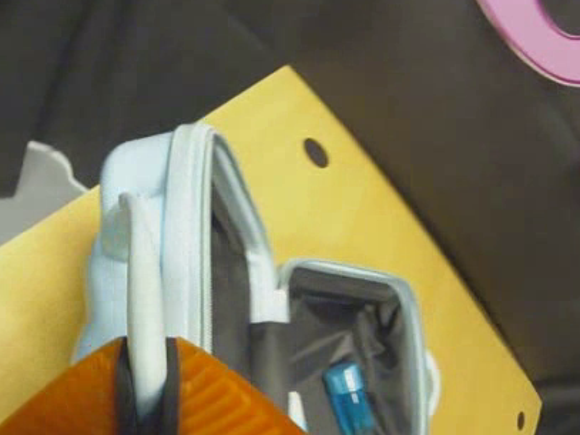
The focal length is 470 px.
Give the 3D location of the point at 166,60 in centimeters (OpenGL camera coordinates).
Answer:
(-22.8, 34.0, -79.7)

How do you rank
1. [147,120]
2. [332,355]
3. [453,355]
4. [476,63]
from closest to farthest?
[332,355] → [476,63] → [453,355] → [147,120]

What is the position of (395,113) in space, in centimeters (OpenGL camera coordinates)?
(17.8, 18.4, -71.7)

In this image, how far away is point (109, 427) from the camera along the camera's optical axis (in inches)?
3.47

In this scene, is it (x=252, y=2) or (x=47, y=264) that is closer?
(x=47, y=264)

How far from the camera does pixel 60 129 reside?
3.231 feet

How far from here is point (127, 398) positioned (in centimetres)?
10.2

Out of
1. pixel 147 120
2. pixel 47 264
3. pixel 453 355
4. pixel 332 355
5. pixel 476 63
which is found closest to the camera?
pixel 47 264

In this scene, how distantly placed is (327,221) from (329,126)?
217mm

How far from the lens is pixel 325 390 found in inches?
18.47

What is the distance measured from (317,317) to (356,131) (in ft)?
1.34

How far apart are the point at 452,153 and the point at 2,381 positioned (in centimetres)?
69.2

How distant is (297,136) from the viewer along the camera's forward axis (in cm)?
66.6

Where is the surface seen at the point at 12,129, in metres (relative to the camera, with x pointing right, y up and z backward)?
(-0.587, 0.208, -0.822)

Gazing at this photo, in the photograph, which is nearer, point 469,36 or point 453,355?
point 469,36

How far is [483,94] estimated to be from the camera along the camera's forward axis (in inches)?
24.60

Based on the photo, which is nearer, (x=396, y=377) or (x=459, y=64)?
(x=396, y=377)

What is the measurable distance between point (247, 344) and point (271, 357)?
24 millimetres

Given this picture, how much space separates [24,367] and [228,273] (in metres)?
0.19

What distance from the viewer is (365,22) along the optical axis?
2.080ft

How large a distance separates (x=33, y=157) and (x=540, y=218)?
1176mm

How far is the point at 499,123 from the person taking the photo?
64.3 centimetres

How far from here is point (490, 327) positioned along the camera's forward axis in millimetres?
857
